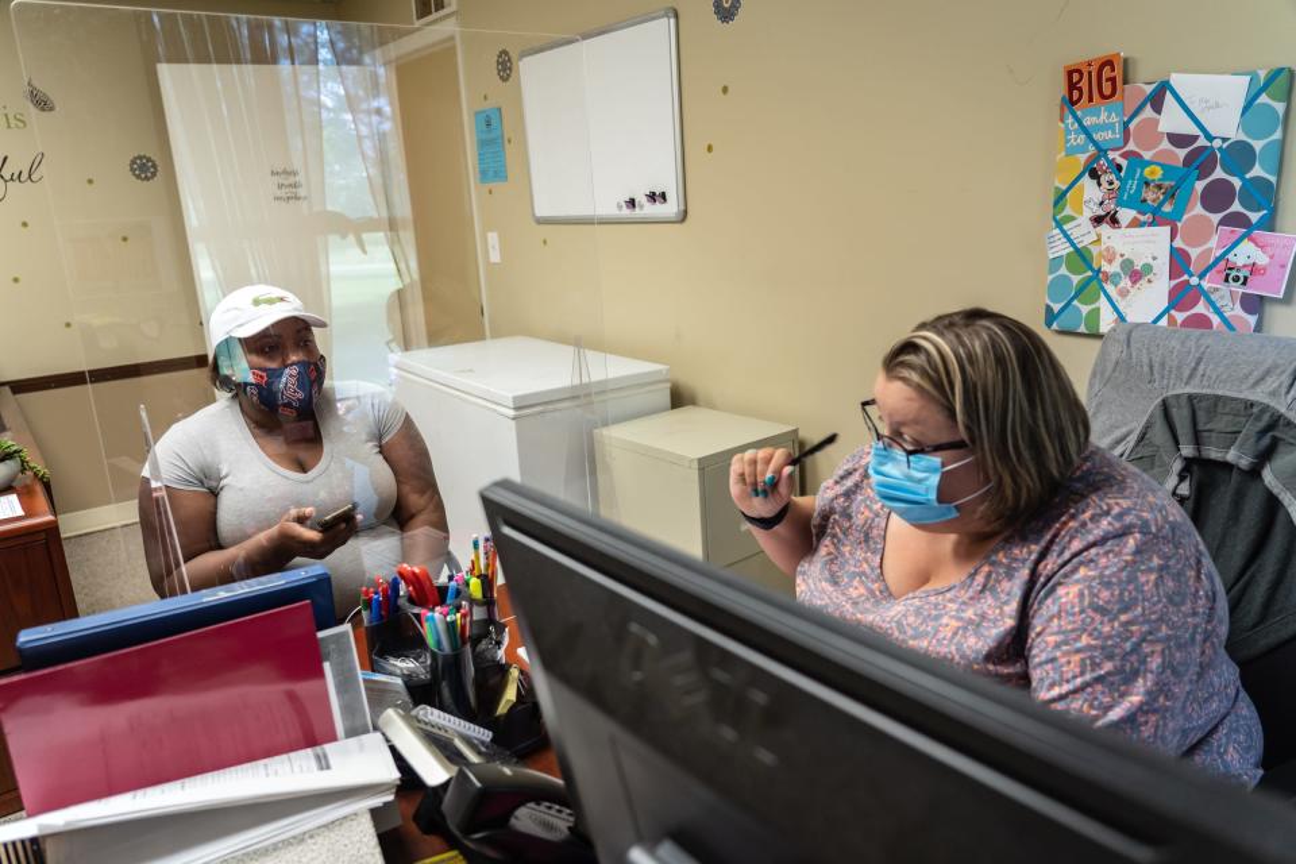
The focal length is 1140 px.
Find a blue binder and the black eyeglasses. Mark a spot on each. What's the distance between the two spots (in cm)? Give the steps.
Blue binder: pixel (176, 616), depth ~ 113.4 cm
Black eyeglasses: pixel (895, 443), depth ~ 132.6 cm
Gap across the image ~ 77.4 cm
Depth gap = 132.6 - 113.4 = 19.2 cm
Distance = sqrt(gap across the image**2 + depth gap**2) = sqrt(77.4**2 + 19.2**2) = 79.7 cm
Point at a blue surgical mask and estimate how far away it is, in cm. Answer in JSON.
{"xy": [913, 485], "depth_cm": 131.4}
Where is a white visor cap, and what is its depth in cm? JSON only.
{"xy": [255, 312], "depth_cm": 177.6}
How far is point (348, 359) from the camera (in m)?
1.989
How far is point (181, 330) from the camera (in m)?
1.880
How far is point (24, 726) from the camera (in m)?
1.063
